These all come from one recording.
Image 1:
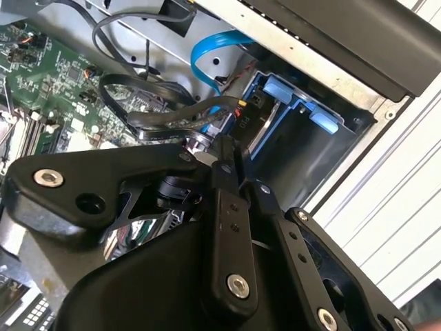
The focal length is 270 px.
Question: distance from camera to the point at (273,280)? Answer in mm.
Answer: 80

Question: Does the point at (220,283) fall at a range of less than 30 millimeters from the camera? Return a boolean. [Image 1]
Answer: False

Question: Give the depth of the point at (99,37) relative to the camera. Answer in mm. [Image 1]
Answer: 287

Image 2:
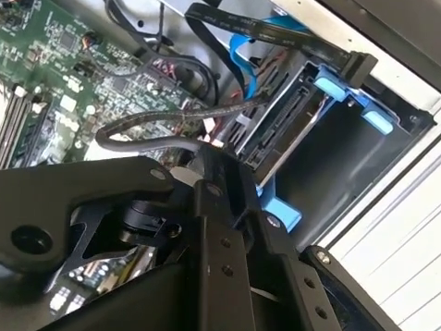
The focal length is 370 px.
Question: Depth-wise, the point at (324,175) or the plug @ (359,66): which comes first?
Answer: plug @ (359,66)

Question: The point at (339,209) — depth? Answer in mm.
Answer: 219

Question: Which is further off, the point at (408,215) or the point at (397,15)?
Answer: point at (408,215)

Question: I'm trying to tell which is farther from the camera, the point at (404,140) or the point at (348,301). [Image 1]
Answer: point at (404,140)

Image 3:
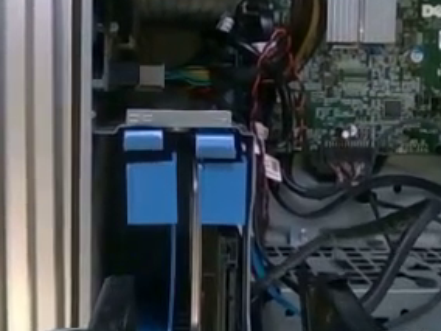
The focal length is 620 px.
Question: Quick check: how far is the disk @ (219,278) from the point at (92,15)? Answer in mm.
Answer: 124

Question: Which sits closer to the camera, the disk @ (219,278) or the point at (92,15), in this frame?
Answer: point at (92,15)

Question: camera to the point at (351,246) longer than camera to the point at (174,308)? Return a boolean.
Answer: True

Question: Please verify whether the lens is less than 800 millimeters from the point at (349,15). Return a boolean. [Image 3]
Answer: True

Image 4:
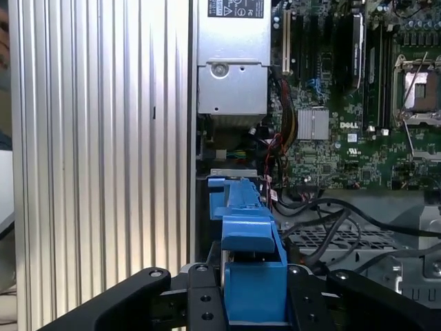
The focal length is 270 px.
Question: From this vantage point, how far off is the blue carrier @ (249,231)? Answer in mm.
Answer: 110

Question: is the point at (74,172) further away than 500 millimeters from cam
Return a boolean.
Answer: False

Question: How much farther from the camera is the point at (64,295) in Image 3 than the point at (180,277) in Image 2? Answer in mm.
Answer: 336

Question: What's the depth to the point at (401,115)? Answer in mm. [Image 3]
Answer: 403

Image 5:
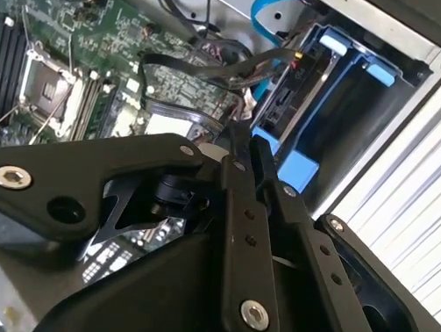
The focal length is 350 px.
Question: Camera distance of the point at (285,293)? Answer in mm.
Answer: 82

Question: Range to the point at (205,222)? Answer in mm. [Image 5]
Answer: 103

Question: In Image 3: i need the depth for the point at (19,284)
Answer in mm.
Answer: 417

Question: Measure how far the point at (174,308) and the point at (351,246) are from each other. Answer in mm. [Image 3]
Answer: 128

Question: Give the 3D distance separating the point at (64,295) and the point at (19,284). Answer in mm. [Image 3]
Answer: 31

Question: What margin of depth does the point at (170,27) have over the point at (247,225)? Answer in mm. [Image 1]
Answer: 110

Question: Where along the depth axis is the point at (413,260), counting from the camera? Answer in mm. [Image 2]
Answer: 400

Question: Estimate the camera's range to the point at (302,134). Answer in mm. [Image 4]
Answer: 385

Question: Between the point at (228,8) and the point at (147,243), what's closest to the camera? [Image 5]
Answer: point at (228,8)

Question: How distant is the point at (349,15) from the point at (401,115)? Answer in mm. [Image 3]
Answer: 73

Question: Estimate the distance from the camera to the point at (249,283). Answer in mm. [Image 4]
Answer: 105

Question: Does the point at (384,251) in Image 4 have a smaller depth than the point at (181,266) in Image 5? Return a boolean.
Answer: False

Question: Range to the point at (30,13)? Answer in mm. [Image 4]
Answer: 404

